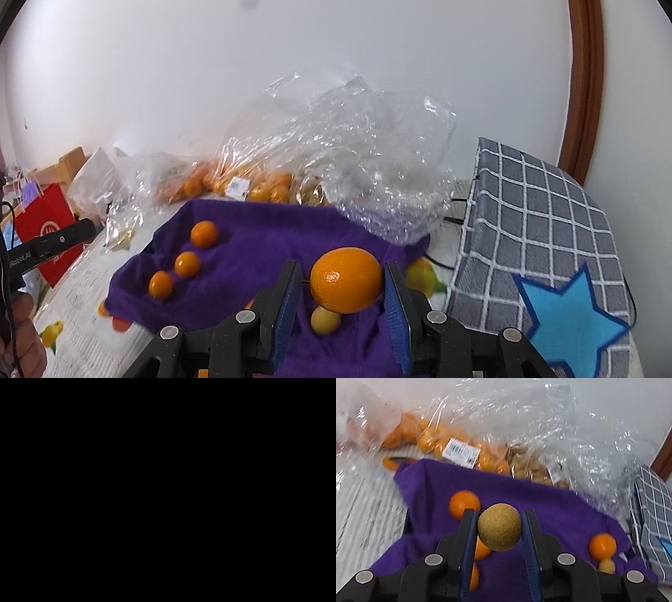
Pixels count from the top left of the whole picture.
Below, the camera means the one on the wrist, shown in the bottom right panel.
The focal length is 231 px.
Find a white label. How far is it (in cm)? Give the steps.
Location: (460, 452)
Edges: (445, 447), (477, 460)
Size in pixels = √((477 − 445)² + (460 − 447)²) = 35 px
True size ≈ 5.9 cm
Depth = focal length × true size / size in pixels = 231 × 5.9 / 35 = 38.9 cm
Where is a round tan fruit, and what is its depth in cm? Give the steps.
Location: (499, 527)
Edges: (499, 503), (499, 551)
Size in pixels = 551 − 503 = 48 px
True size ≈ 2.5 cm
Depth = focal length × true size / size in pixels = 231 × 2.5 / 48 = 12.0 cm
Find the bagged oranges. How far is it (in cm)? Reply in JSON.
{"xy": [431, 437], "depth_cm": 38.7}
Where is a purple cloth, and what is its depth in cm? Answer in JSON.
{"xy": [540, 497], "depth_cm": 36.8}
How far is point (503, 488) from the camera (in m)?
0.350
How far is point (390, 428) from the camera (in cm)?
33.8
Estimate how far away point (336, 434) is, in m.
0.258
